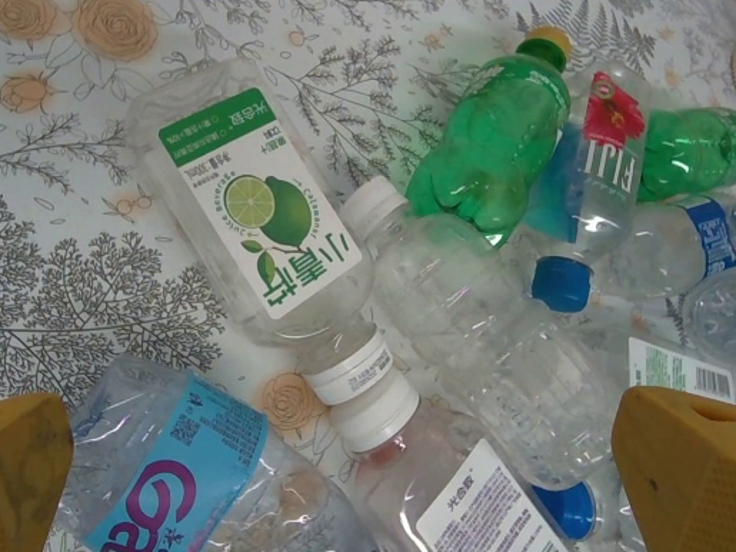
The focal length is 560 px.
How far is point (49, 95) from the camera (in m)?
0.257
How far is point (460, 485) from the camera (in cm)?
24.9
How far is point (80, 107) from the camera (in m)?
0.261
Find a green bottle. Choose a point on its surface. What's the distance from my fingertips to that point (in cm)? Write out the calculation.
Where the fingertips would meet: at (341, 418), depth ≈ 9.3 cm
Green bottle: at (476, 176), depth ≈ 28.3 cm
Ahead = object depth − fingertip depth = 28.3 − 9.3 = 19.0 cm
Right of the fingertips ≈ 7.2 cm
Down from the fingertips ≈ -5.1 cm
Distance = √(ahead² + right² + down²) = √(19.0² + 7.2² + (-5.1)²) = 20.9 cm
